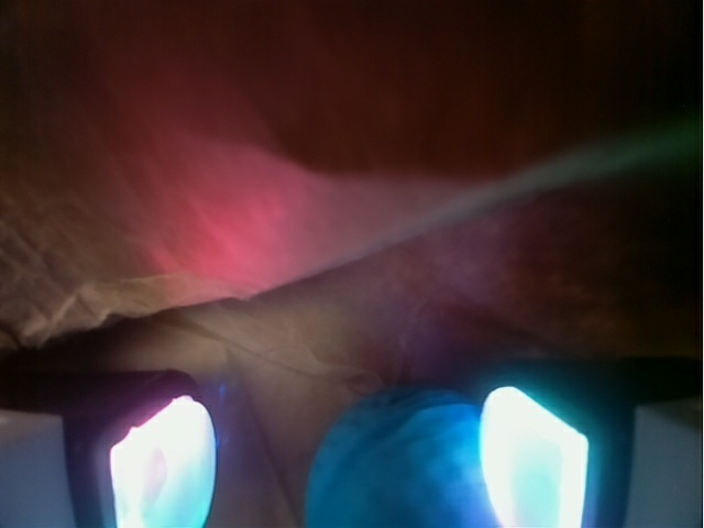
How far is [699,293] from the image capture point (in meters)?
0.093

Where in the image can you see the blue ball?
(396,463)
